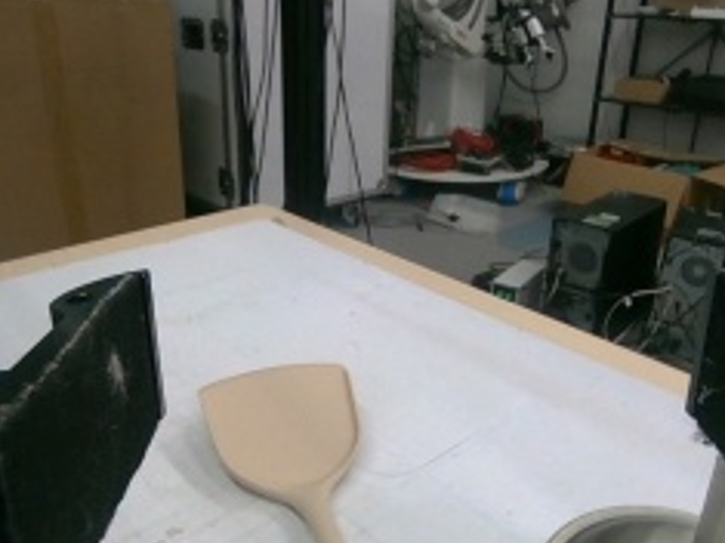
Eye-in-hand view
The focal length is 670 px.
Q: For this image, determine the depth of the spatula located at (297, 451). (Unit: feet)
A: approximately 1.3 feet
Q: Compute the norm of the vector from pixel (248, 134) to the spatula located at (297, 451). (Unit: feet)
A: approximately 4.6 feet
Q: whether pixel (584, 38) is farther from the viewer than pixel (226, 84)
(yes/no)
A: yes
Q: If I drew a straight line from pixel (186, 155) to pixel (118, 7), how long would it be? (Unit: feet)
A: approximately 2.3 feet
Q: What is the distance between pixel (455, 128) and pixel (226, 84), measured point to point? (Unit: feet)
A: approximately 4.5 feet
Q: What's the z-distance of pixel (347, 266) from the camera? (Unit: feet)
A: approximately 2.3 feet
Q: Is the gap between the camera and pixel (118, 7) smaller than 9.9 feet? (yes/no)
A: yes
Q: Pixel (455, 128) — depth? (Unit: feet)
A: approximately 10.6 feet
